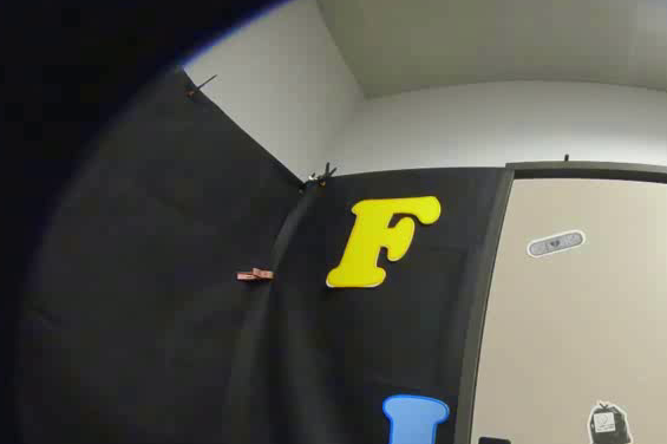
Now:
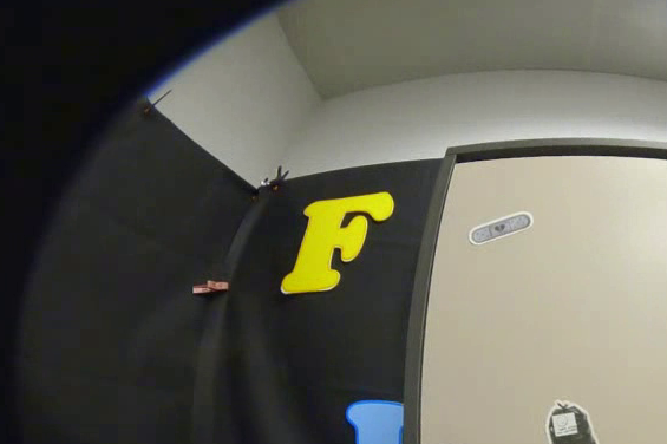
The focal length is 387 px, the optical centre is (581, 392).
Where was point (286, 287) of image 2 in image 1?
[331, 281]
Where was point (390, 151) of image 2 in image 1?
[436, 156]
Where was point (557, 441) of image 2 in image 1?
[596, 436]
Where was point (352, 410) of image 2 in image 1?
[389, 403]
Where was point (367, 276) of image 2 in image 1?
[412, 276]
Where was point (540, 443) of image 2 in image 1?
[581, 438]
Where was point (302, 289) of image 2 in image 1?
[347, 284]
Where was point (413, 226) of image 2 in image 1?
[460, 231]
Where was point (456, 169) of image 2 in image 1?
[515, 184]
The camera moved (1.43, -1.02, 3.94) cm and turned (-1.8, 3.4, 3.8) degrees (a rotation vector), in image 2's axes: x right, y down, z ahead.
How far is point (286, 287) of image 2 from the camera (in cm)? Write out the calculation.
Same point in image 1: (331, 281)
Lens distortion: too large to triangulate
Depth by eye ≈ 65.3 cm
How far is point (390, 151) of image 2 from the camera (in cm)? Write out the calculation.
Same point in image 1: (436, 156)
Lens distortion: too large to triangulate
Depth by eye ≈ 73.0 cm
